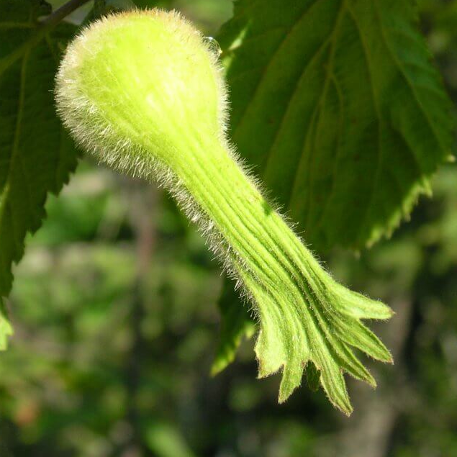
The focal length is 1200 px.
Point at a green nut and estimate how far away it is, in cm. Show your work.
Location: (194, 157)
Opposite edges: (91, 24), (350, 407)
Apparent size = √((350 − 91)² + (407 − 24)²) = 462 px
Actual size ≈ 5.2 cm
Depth = focal length × actual size / apparent size = 1200 × 5.2 / 462 = 13.5 cm
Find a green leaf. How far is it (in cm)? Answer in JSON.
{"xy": [334, 75], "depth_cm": 17.4}
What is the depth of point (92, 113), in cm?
13.6
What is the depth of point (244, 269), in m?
0.135
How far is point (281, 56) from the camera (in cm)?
17.1
